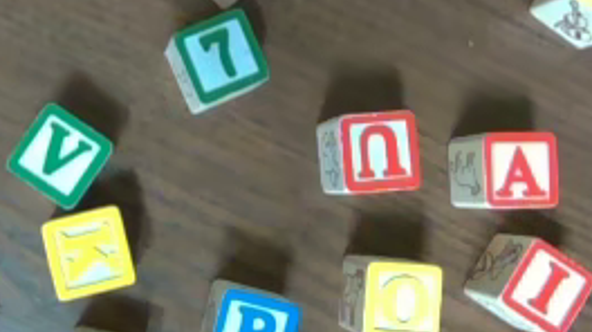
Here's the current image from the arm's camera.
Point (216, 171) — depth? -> Looks like 306 mm.
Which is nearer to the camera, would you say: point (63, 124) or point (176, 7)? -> I'd say point (63, 124).
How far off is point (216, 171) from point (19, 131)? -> 84 mm or so.
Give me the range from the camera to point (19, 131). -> It's roughly 285 mm from the lens.
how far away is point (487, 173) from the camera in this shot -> The depth is 304 mm.
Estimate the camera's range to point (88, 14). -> Somewhere near 294 mm.
